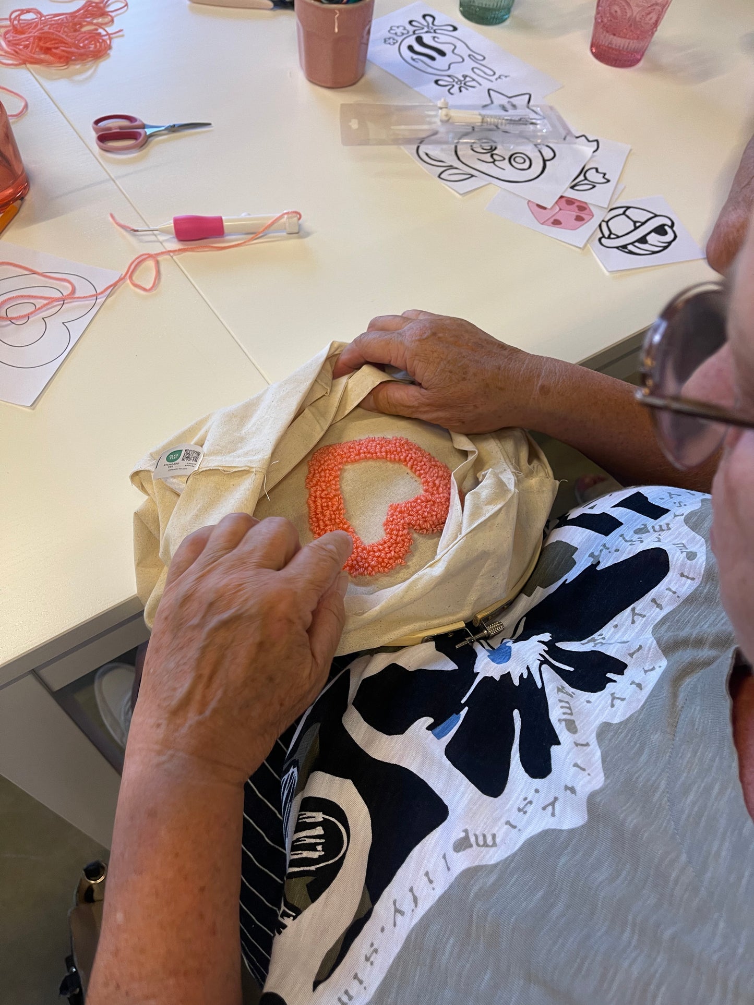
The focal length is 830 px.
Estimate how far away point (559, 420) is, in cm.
67.5
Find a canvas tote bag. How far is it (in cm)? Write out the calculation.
Position in the image: (278, 475)
Endpoints: (143, 460), (541, 536)
Span in pixels = √((541 − 143)² + (536 − 460)²) = 405 px
Physical span ≈ 29.3 cm
Distance from the camera = focal length × physical span ÷ span in pixels = 830 × 29.3 ÷ 405 = 60.0 cm
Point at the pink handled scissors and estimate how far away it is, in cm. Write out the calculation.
Position in the image: (132, 132)
Endpoints: (96, 135), (211, 123)
Span in pixels = √((211 − 96)² + (135 − 123)²) = 116 px
Physical span ≈ 11.9 cm
Distance from the camera = focal length × physical span ÷ span in pixels = 830 × 11.9 ÷ 116 = 85.1 cm
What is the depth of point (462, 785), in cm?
51.5
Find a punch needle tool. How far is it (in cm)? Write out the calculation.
Position in the image: (221, 225)
Endpoints: (127, 229), (298, 221)
Span in pixels = √((298 − 127)² + (229 − 221)²) = 171 px
Physical span ≈ 16.2 cm
Distance from the camera = focal length × physical span ÷ span in pixels = 830 × 16.2 ÷ 171 = 78.6 cm
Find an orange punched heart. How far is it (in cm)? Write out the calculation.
Position in the image: (397, 512)
Endpoints: (307, 488), (447, 509)
Span in pixels = √((447 − 307)² + (509 − 488)²) = 142 px
Physical span ≈ 10.5 cm
Distance from the camera = focal length × physical span ÷ span in pixels = 830 × 10.5 ÷ 142 = 61.4 cm
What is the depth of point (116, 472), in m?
0.640
